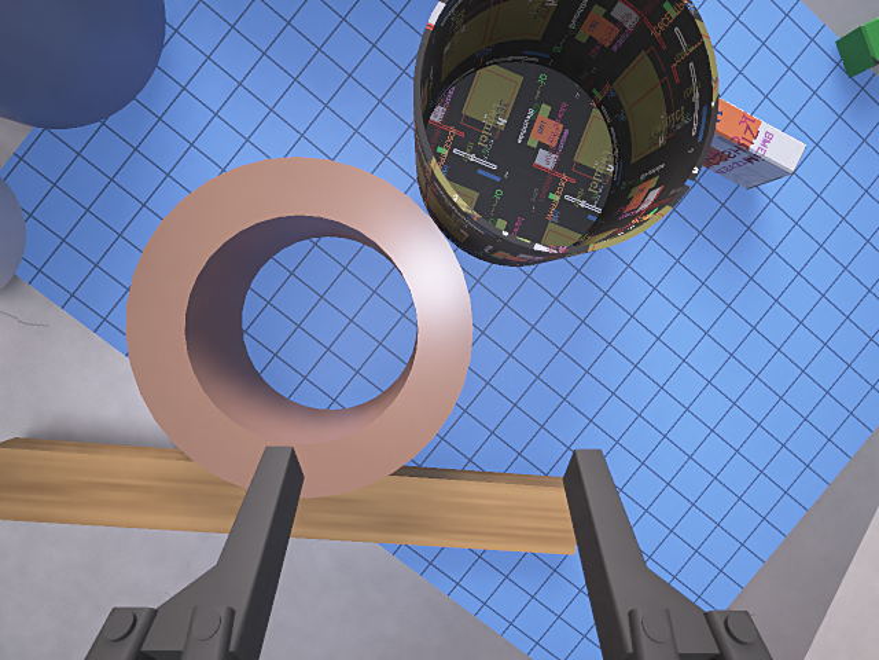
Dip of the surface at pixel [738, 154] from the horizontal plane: 89°
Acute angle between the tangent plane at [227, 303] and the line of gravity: 0°
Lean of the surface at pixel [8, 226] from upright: 0°
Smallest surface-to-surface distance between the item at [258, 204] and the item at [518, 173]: 0.006 m
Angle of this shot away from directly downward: 5°
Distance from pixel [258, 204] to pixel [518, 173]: 0.109 m
